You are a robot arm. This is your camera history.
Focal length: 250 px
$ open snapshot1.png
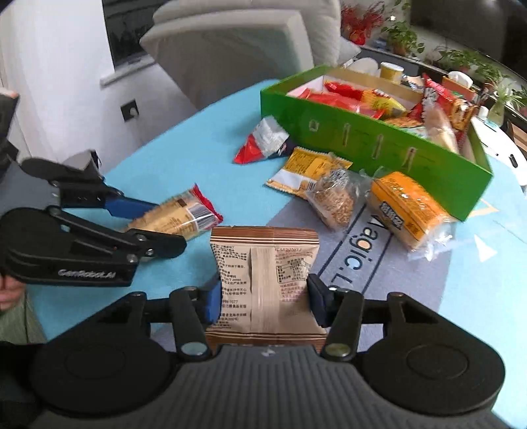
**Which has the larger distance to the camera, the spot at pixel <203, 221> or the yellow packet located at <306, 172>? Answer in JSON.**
{"value": "yellow packet located at <306, 172>"}

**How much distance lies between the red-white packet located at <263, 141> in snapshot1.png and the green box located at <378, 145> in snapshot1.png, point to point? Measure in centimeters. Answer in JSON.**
{"value_cm": 12.3}

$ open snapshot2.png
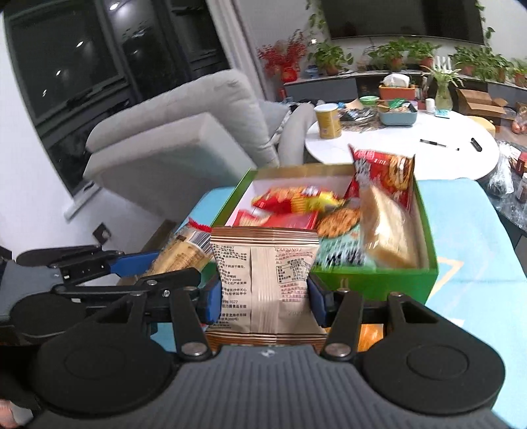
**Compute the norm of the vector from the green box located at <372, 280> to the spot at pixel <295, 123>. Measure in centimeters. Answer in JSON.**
{"value_cm": 74.2}

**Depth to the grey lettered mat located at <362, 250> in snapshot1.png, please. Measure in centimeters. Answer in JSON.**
{"value_cm": 19.4}

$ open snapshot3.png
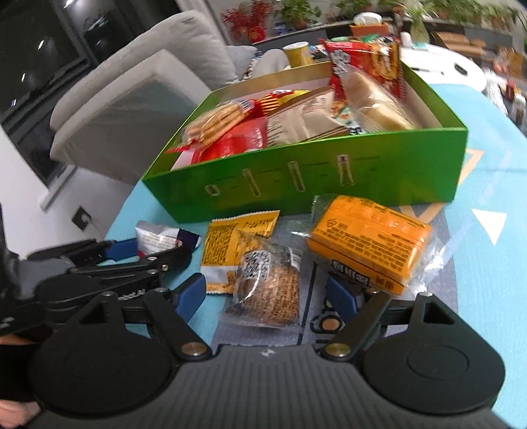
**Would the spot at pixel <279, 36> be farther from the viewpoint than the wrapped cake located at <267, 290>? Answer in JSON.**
{"value": true}

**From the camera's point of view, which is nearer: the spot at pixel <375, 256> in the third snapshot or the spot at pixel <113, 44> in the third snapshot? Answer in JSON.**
{"value": "spot at pixel <375, 256> in the third snapshot"}

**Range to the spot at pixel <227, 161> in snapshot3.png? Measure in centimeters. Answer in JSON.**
{"value_cm": 17.9}

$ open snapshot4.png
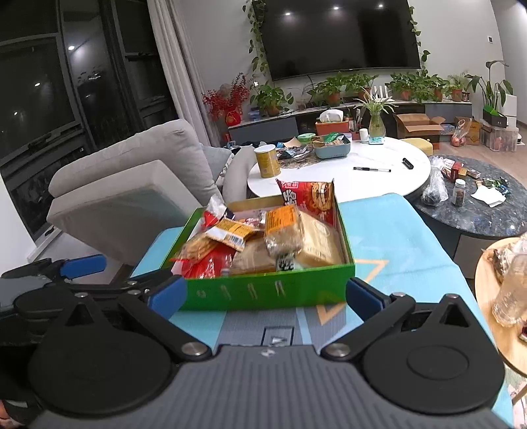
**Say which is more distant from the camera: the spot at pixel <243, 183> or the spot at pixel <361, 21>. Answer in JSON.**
{"value": "spot at pixel <361, 21>"}

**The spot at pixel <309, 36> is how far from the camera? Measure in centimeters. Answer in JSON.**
{"value_cm": 185.7}

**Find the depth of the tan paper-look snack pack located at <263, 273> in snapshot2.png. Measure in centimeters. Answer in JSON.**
{"value_cm": 13.0}

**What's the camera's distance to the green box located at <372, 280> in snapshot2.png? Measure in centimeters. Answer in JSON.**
{"value_cm": 21.2}

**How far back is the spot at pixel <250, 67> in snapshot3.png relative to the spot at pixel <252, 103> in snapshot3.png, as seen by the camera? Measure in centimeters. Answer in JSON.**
{"value_cm": 42.1}

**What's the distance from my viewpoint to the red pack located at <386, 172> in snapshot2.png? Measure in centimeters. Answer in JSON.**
{"value_cm": 30.9}

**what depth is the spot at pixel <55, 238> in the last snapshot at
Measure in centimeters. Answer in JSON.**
{"value_cm": 83.5}

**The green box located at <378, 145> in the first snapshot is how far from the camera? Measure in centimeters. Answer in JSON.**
{"value_cm": 22.5}

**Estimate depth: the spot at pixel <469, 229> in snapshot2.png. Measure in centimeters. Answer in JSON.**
{"value_cm": 26.9}

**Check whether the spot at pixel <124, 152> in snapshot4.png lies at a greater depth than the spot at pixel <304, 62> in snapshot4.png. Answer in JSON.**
{"value": false}

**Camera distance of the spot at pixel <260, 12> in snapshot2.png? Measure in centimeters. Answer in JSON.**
{"value_cm": 174.3}

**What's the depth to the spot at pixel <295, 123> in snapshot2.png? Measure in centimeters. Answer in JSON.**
{"value_cm": 83.4}

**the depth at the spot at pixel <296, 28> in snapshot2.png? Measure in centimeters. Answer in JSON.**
{"value_cm": 179.0}

